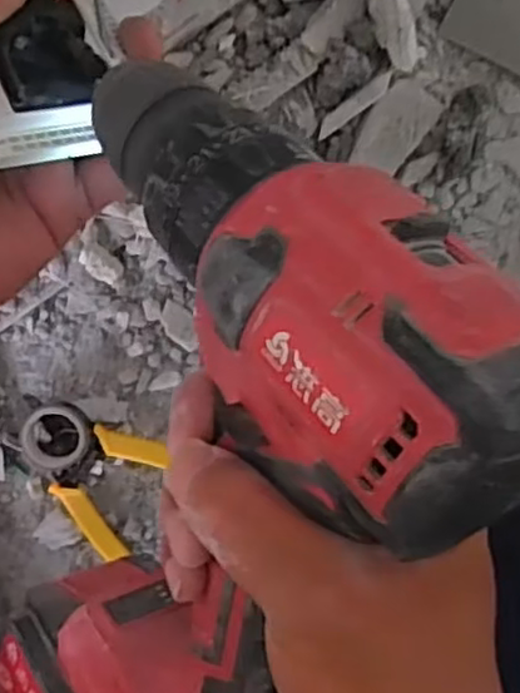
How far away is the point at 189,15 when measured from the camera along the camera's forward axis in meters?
0.50

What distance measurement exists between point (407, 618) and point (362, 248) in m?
0.09

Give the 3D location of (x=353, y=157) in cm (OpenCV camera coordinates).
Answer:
(6.1, -12.5, 56.5)

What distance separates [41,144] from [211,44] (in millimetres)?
296

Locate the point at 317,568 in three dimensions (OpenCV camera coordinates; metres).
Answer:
(0.013, 0.053, 0.194)

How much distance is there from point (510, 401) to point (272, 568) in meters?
0.07

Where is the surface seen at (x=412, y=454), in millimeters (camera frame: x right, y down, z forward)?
(30, 21, 165)

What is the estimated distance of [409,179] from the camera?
577 mm

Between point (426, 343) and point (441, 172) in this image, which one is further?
point (441, 172)

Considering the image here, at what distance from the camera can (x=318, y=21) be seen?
0.53 metres

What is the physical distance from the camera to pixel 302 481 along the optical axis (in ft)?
0.66

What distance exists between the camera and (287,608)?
19.5cm

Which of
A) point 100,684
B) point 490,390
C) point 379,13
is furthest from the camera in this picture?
point 379,13

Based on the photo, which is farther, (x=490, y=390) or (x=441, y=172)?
(x=441, y=172)

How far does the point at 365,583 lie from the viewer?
19.4 cm

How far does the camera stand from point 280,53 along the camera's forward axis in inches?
21.27

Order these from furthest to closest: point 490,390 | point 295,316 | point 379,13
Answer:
1. point 379,13
2. point 295,316
3. point 490,390

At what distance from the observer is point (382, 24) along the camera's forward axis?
53.3cm

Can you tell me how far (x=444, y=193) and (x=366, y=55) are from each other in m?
0.11

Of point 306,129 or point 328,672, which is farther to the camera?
point 306,129

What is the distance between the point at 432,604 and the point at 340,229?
0.09 m

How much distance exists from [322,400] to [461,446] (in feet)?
0.10

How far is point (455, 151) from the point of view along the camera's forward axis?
0.57 meters
